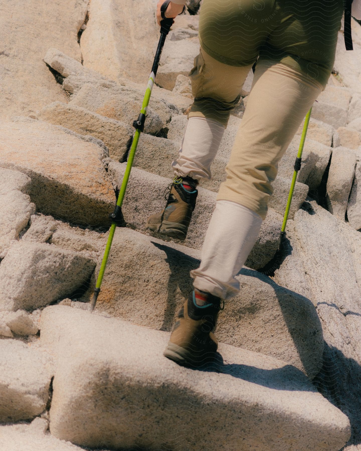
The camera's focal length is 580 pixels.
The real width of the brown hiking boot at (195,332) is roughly 0.10 m.
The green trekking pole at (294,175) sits 2.06 m from the camera.
